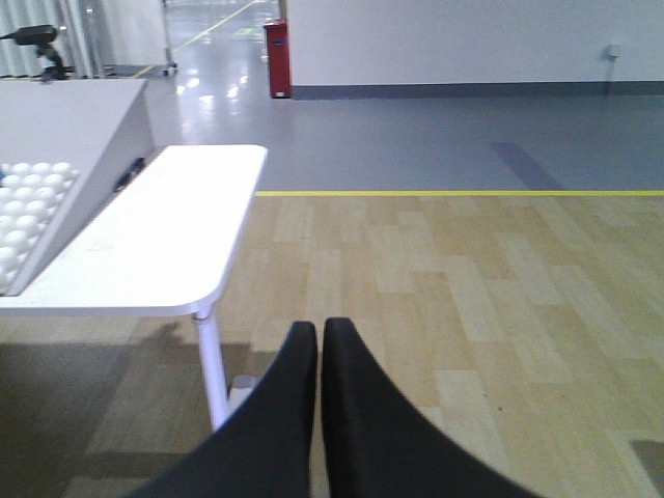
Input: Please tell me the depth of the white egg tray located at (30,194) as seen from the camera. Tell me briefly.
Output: The distance from the camera to the white egg tray located at (30,194) is 72.6 cm.
